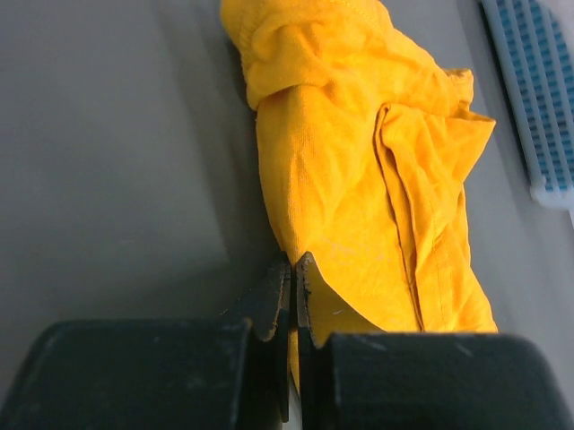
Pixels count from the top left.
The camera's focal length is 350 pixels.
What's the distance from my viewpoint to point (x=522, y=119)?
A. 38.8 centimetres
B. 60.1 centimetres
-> A
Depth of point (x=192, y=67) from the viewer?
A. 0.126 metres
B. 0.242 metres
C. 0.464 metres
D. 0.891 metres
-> A
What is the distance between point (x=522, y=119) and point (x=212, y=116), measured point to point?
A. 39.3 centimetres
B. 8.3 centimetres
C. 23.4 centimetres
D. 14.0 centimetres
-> A
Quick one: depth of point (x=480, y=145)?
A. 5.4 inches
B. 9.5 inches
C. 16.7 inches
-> B
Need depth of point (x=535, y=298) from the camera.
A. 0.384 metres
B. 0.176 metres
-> A
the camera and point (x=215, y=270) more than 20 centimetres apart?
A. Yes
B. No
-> B
